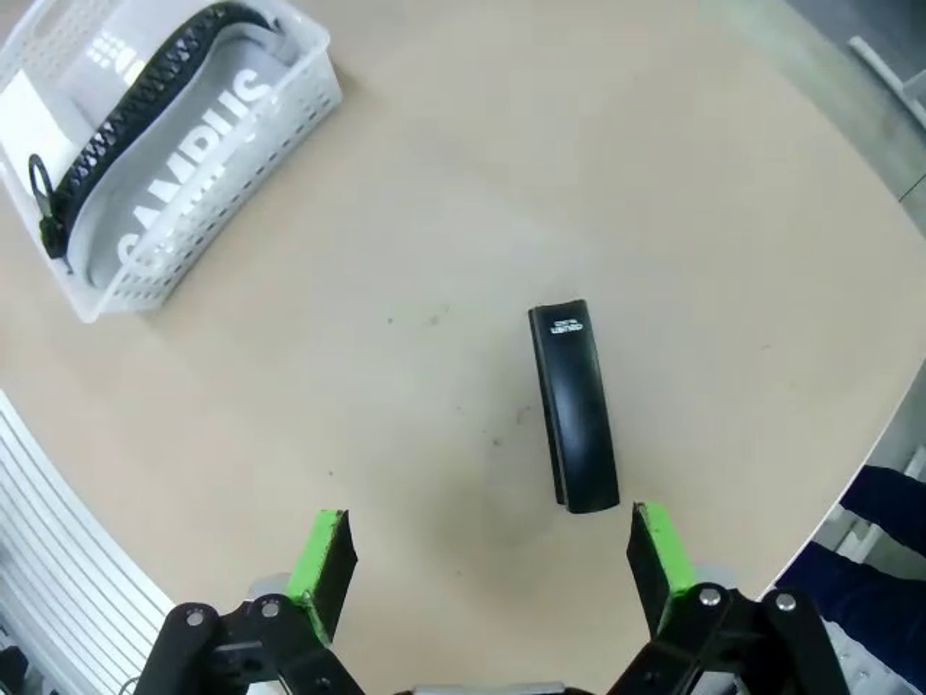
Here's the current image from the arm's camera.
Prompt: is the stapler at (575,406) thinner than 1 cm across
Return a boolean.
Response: False

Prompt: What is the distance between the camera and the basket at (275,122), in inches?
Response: Looks like 11 in.

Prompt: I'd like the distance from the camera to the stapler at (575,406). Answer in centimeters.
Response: 26 cm.

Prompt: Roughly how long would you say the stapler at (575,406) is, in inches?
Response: close to 4 in

